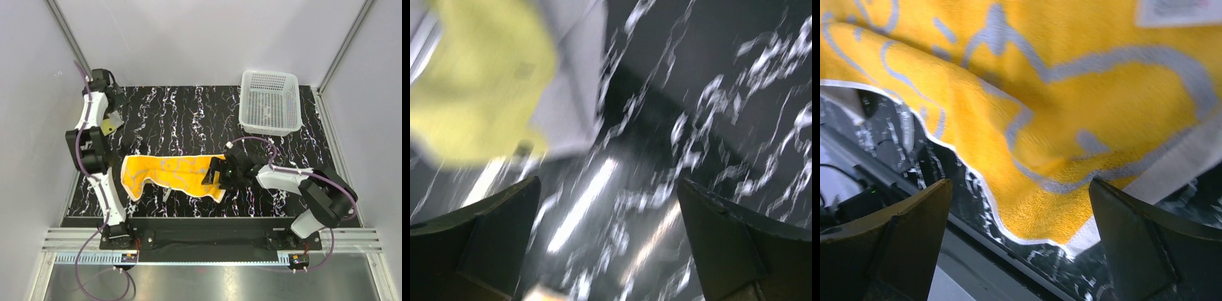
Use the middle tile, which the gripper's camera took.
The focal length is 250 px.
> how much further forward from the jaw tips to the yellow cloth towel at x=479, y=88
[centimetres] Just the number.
7.5
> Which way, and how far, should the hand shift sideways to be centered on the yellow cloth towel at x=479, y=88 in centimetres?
10.0 to the left
